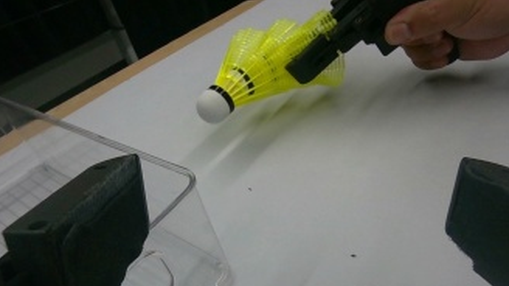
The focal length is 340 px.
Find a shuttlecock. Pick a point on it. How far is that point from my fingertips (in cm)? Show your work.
Where the fingertips would meet: at (303, 191), depth ≈ 11.2 cm
Shuttlecock: at (253, 78), depth ≈ 27.8 cm
Forward = object depth - fingertip depth = 27.8 - 11.2 = 16.6 cm
Right of the fingertips ≈ -2.6 cm
Down from the fingertips ≈ -9.0 cm
Total distance = √(forward² + right² + down²) = √(16.6² + (-2.6)² + (-9.0)²) = 19.1 cm
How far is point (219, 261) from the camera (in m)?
0.191
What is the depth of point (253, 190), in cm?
25.5
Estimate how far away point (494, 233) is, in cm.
7.7
